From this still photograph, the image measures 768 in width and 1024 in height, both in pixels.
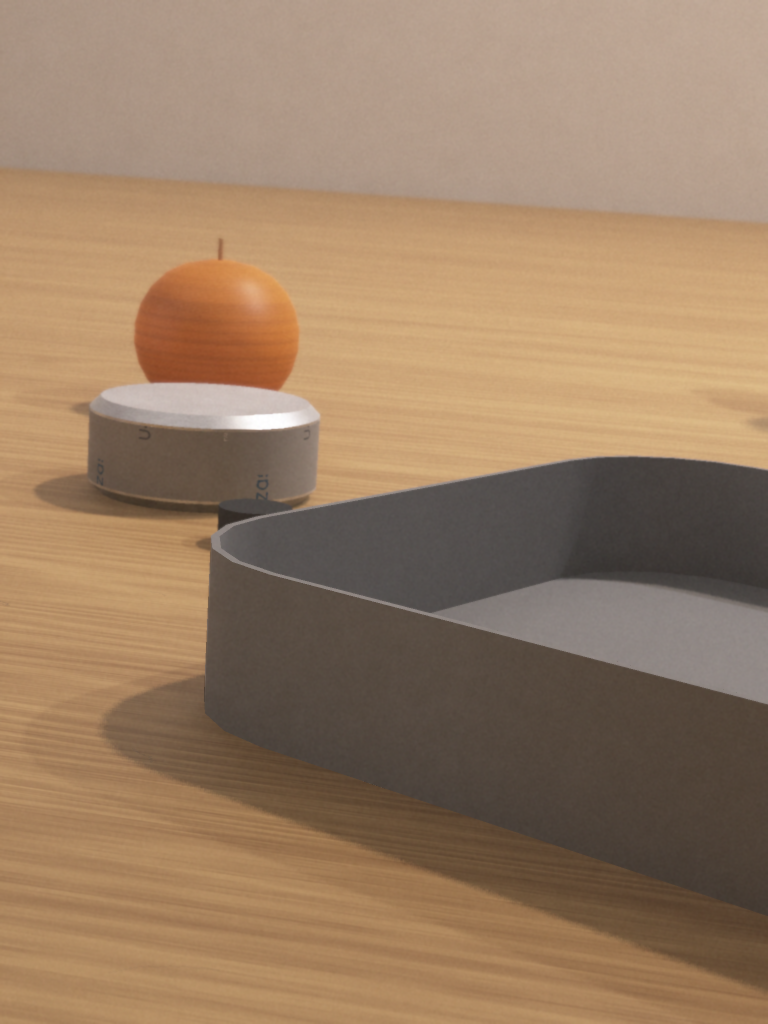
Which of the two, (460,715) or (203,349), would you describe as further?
(203,349)

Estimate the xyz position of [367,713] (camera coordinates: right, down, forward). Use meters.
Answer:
(-0.004, 0.044, 0.422)

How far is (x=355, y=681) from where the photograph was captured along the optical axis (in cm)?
42.3

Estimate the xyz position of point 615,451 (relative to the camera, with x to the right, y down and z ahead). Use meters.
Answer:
(0.104, -0.027, 0.869)

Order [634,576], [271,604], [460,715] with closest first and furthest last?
[460,715]
[271,604]
[634,576]

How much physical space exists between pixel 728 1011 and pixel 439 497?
24.7cm

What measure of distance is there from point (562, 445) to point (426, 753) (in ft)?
1.56

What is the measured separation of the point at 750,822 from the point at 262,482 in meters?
0.35

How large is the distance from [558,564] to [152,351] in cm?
32.6

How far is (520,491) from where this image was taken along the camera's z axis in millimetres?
584

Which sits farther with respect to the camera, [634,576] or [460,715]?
[634,576]

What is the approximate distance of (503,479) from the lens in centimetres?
57.6

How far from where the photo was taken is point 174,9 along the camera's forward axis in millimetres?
3264

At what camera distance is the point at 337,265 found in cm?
177.4

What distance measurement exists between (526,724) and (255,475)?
12.03 inches

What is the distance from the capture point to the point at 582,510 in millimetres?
612

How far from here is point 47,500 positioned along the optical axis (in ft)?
2.27

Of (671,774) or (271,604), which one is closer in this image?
(671,774)

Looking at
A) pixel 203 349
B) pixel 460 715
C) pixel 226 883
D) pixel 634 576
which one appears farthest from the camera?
pixel 203 349

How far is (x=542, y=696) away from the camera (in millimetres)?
392

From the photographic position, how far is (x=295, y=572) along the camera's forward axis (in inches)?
19.96

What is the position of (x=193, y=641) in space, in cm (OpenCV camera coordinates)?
(-5.2, 3.5, 52.5)

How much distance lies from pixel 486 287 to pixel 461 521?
3.616 ft
